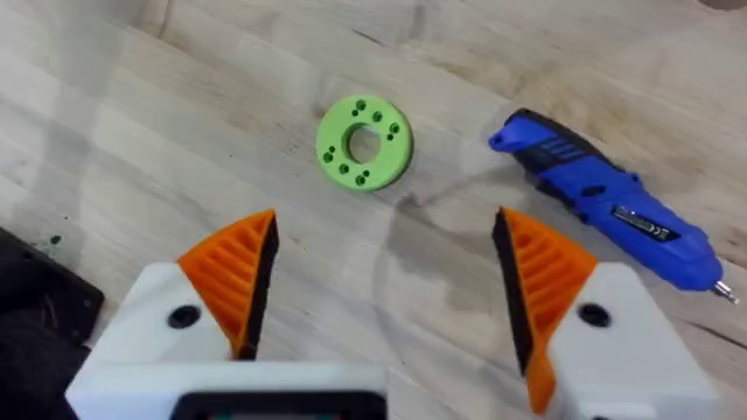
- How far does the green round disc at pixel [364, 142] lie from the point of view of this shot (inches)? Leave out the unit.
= 16.3
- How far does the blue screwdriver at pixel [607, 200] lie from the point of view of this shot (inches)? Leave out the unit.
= 13.1
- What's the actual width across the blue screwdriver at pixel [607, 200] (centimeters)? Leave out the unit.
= 4.9
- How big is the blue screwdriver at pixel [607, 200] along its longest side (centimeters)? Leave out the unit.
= 20.0
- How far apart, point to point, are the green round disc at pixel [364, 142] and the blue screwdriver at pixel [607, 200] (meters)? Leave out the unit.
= 0.215
